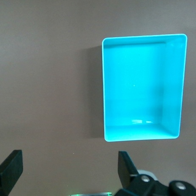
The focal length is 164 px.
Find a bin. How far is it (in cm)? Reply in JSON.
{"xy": [176, 86], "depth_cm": 52.3}
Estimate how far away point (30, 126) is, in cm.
62.7
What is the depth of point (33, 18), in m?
0.55
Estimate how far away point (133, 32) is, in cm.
55.5
